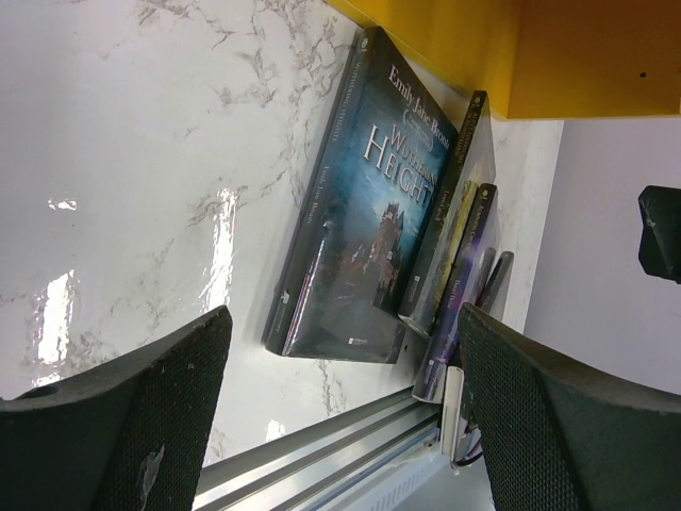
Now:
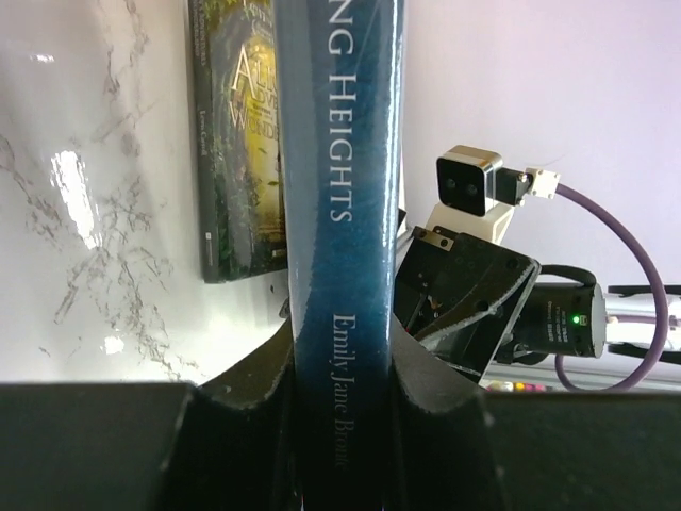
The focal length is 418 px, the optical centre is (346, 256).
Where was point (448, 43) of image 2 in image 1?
[608, 180]
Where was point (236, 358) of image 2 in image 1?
[365, 393]
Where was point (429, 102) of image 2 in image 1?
[575, 228]
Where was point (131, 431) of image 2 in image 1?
on the gripper
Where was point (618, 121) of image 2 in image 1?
out of view
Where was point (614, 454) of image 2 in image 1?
on the gripper
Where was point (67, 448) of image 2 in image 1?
on the gripper
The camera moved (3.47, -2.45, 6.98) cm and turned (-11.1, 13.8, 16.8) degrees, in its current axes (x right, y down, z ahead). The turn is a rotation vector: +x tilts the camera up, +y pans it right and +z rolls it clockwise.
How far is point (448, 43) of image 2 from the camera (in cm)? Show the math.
In image 1: (608, 180)
Lens distortion: small
Corrected for the turn = (608, 180) rotated by (11.1, -13.8, -16.8) degrees = (456, 49)
Shift in x = 456 - 448 = 8 px, too small to triangulate
Depth ≈ 71.6 cm
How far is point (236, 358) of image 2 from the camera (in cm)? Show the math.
In image 1: (365, 393)
Lens distortion: small
Corrected for the turn = (365, 393) rotated by (11.1, -13.8, -16.8) degrees = (292, 313)
Shift in x = 292 - 236 = 56 px
Pixels from centre = 292 - 346 = -54 px
Depth = (focal length · move right - pixels from centre · move ahead) / shift = (418 · 3.47 - (-54) · 6.98) / 56 = (1450.46 - (-376.92)) / 56 = 1827.38 / 56 = 32.6 cm
